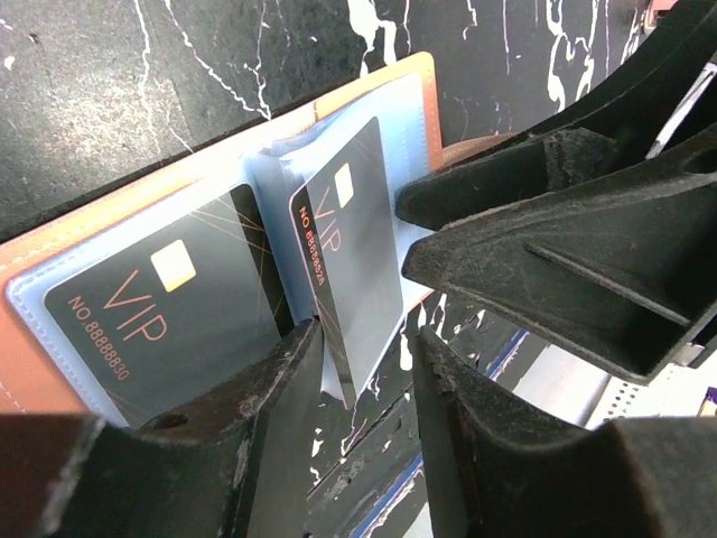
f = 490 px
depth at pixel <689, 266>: 13.3cm.
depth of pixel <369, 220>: 16.0cm.
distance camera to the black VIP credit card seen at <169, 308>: 11.9cm.
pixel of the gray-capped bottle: Gray-capped bottle not found.
